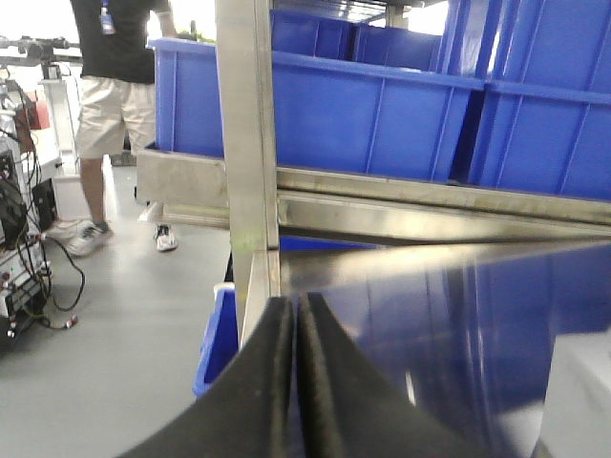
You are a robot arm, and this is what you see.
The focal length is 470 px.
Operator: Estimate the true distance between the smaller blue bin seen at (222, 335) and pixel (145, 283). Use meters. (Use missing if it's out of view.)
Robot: 1.31 m.
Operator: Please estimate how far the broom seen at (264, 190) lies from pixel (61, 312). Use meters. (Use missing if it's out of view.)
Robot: missing
